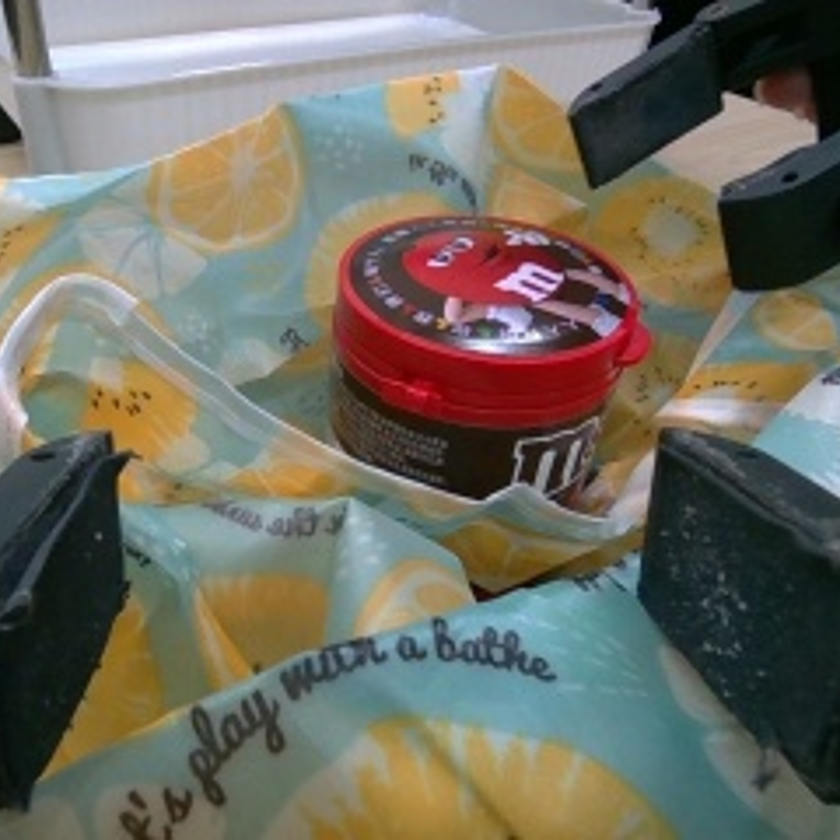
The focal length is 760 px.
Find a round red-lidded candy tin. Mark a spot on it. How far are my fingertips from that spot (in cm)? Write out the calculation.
Where the fingertips would meet: pixel (390, 470), depth ~ 11.4 cm
Round red-lidded candy tin: pixel (491, 334), depth ~ 14.6 cm
Ahead = object depth - fingertip depth = 14.6 - 11.4 = 3.2 cm
Right of the fingertips ~ 2.2 cm
Down from the fingertips ~ -2.4 cm
Distance = sqrt(ahead**2 + right**2 + down**2) = sqrt(3.2**2 + 2.2**2 + (-2.4)**2) = 4.6 cm
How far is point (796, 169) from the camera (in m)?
0.139
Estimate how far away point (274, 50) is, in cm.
45.7
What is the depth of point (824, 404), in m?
0.128
